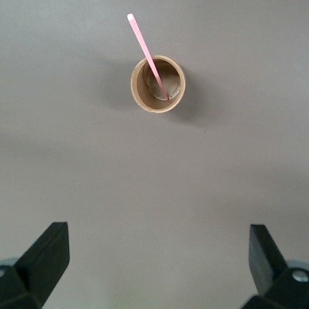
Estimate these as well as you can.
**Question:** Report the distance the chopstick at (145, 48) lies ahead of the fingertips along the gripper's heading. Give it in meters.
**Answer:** 0.268 m.

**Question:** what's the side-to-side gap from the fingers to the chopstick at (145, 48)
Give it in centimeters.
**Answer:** Left: 3.6 cm.

